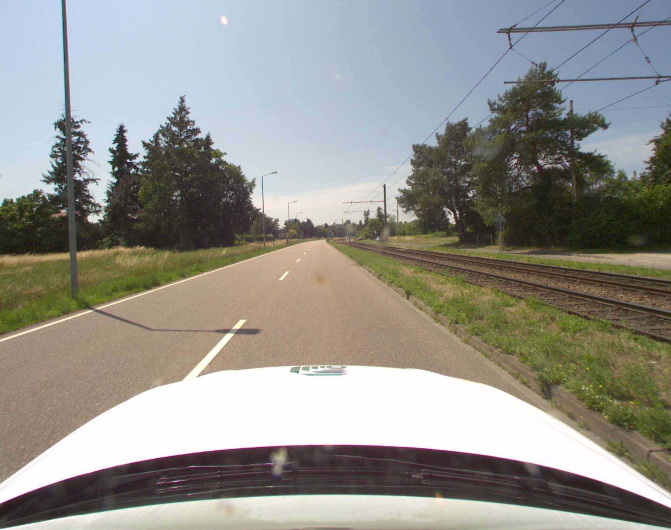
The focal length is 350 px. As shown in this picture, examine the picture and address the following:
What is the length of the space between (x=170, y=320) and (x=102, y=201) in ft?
210

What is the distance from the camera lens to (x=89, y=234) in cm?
5269

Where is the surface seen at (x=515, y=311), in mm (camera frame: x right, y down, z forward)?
(2893, 722, 5928)

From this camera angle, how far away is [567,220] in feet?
91.2

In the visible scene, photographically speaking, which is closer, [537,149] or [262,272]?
[262,272]

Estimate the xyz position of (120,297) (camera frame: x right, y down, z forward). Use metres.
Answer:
(-5.50, 0.82, 8.60)

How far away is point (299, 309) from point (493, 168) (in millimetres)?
27278

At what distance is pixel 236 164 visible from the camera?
202ft

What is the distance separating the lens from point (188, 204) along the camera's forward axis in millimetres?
48020

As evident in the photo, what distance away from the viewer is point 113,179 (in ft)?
189

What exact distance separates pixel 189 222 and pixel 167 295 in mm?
45097

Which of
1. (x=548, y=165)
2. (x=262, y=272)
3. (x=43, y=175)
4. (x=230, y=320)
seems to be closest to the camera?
(x=230, y=320)

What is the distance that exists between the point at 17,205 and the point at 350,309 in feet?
188

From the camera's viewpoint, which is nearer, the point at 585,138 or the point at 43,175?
the point at 585,138

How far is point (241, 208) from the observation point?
2509 inches

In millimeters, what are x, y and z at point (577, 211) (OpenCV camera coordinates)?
(18121, -4038, 27234)

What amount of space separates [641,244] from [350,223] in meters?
24.1

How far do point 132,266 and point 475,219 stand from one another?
42.0 meters

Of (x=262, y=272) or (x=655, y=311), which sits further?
(x=262, y=272)

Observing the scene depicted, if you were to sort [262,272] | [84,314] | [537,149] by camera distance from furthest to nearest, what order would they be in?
[537,149], [262,272], [84,314]

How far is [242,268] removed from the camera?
54.1 feet

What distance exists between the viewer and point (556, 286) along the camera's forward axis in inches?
425

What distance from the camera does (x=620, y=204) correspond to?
2679 cm
